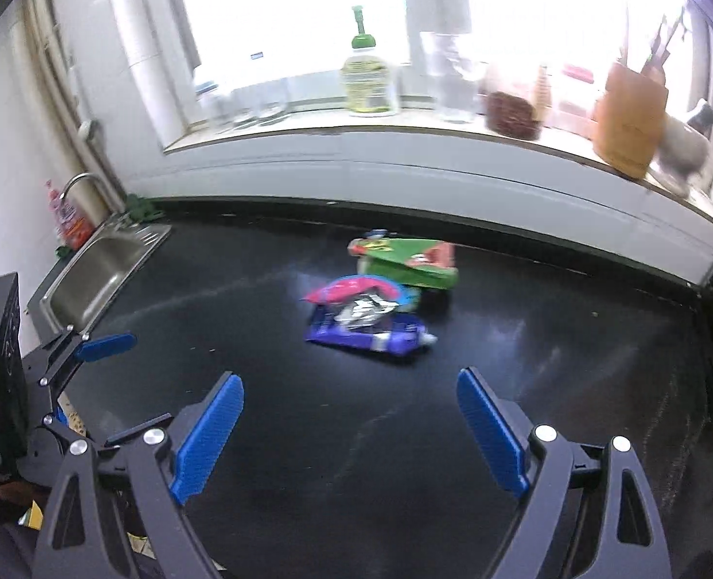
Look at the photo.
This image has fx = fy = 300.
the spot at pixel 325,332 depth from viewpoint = 14in
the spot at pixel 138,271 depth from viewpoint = 21in
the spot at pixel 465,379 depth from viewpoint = 4in
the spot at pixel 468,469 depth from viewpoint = 9in
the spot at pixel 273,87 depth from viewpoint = 17in
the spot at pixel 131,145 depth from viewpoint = 21in
